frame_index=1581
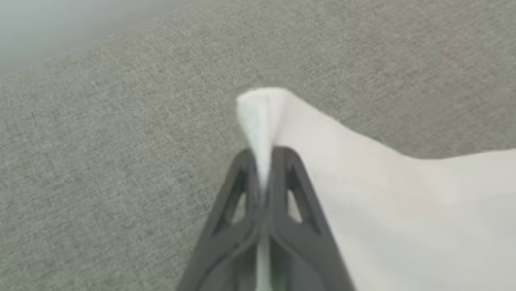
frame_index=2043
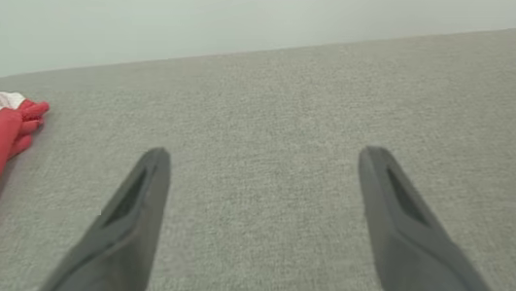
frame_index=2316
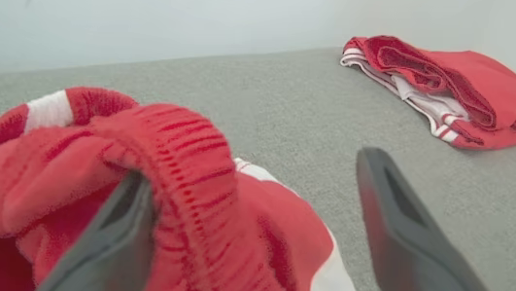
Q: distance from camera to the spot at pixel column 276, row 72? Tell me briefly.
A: 434 mm, roughly.
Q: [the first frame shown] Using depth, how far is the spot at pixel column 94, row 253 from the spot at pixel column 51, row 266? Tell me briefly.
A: Around 12 mm, point to point.
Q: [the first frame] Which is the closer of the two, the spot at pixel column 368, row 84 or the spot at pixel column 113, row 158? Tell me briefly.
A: Closer: the spot at pixel column 113, row 158
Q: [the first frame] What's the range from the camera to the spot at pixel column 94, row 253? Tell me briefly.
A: About 141 mm from the camera.
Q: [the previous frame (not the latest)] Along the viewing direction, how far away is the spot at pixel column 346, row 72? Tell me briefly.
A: Approximately 344 mm.
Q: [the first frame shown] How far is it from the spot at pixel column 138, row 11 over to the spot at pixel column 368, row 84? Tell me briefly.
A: About 223 mm apart.
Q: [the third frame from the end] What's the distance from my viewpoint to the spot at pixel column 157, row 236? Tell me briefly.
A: Looks like 146 mm.
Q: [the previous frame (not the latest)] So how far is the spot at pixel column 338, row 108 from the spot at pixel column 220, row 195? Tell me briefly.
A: Around 102 mm.
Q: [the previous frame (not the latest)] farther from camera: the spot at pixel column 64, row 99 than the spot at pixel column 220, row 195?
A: Yes
